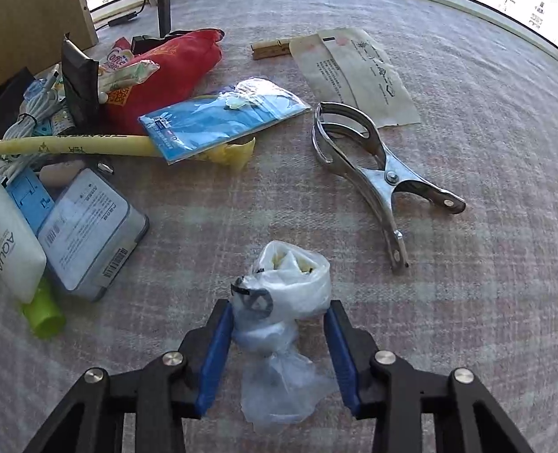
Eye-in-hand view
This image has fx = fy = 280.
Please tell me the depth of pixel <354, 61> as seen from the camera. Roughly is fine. Pixel <354, 61> sits 18 centimeters from the camera.
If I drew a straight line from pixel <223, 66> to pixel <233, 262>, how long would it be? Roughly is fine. The segment joining pixel <223, 66> and pixel <233, 262> has a length of 18 centimeters.
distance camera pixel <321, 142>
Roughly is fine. Pixel <321, 142> is at a depth of 15 centimeters.
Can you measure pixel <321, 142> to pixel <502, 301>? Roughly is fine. The real-world distance between pixel <321, 142> and pixel <502, 301> is approximately 15 centimeters.
